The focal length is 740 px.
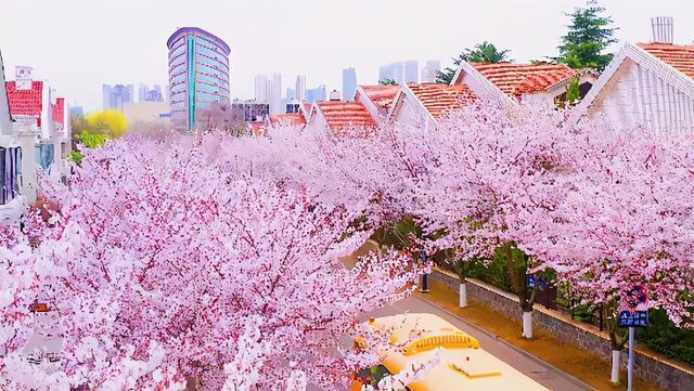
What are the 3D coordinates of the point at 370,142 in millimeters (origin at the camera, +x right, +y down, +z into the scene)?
(1228, -2799, 39156)

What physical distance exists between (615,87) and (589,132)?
3410 mm

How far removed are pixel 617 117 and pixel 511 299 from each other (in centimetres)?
760

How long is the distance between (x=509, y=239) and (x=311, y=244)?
10.5m

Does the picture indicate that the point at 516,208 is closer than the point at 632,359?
No

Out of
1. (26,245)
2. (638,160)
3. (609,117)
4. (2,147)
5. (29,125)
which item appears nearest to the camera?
(26,245)

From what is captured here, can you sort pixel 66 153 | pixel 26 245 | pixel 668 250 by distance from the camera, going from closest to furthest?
pixel 26 245 → pixel 668 250 → pixel 66 153

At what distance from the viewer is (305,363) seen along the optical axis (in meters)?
11.5

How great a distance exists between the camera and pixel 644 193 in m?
15.9

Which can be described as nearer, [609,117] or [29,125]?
[609,117]

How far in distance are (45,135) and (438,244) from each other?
107 feet

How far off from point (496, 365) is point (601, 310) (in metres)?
8.66

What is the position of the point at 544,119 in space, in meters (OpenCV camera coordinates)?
(6.54, -2.51, 24.56)

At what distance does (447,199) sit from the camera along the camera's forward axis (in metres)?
23.7

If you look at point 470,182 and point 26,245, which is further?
point 470,182

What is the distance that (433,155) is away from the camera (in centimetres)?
2991

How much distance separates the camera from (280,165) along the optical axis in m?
54.7

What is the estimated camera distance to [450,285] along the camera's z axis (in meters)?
30.8

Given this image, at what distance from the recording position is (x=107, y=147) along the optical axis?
43000 mm

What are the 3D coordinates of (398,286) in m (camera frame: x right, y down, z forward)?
(0.89, 1.57, 12.83)

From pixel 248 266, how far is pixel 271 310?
76 centimetres

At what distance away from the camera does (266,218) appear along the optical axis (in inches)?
497

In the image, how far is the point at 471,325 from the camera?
24.9m
